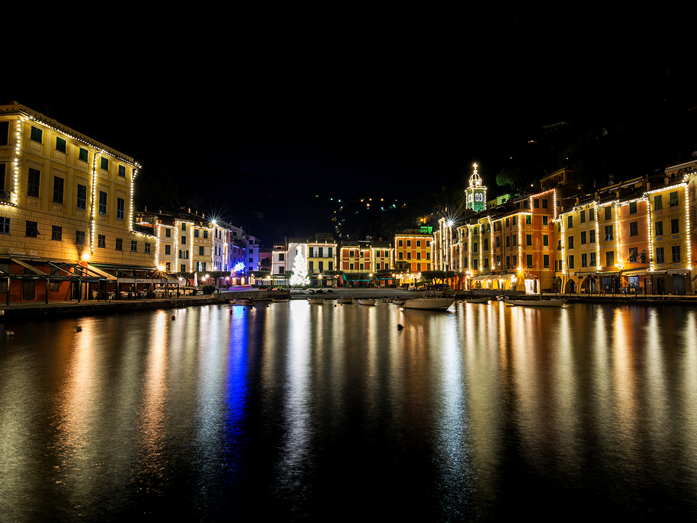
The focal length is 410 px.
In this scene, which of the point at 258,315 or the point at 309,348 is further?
the point at 258,315

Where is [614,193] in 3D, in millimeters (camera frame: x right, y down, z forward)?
(30144, -7711, 44124)

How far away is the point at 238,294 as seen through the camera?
48.0 meters

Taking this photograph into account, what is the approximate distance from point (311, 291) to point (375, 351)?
53.8m

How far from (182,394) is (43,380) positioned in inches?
141

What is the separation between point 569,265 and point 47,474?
5536cm

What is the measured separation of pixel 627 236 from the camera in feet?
137

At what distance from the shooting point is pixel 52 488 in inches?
174

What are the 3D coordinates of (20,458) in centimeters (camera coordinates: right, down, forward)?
(-379, 231, 524)

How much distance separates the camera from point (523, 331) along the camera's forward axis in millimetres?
17532

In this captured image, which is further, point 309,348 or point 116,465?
point 309,348

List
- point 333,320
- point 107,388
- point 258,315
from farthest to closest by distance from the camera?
point 258,315 → point 333,320 → point 107,388

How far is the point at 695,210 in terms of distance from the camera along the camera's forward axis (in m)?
34.8

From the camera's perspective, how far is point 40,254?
102 ft

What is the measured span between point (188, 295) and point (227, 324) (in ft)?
108

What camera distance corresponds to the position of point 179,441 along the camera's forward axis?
5.67 metres

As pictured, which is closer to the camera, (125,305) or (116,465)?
(116,465)

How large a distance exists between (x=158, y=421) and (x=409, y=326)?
1498 cm

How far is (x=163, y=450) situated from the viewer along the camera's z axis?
5360mm

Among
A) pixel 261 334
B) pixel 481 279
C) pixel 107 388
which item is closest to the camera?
pixel 107 388

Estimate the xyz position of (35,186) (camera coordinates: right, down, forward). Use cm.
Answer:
(-2160, -524, 3121)

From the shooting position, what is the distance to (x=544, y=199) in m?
54.0

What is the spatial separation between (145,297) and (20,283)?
10686 mm
